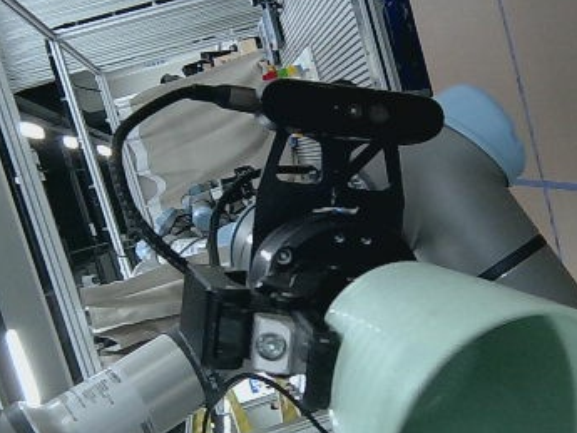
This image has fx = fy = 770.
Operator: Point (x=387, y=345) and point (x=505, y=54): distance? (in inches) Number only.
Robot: 35.3
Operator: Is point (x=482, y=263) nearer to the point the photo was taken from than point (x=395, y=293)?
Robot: No
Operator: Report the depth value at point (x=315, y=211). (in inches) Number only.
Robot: 14.0
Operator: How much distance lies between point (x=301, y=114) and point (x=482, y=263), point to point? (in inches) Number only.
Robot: 5.7
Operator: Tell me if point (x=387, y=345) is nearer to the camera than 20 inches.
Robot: Yes
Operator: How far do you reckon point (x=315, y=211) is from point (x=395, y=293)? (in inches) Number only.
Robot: 3.4
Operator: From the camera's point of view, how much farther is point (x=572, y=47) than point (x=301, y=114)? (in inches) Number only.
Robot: 21.3
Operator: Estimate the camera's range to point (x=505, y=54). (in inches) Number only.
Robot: 42.1
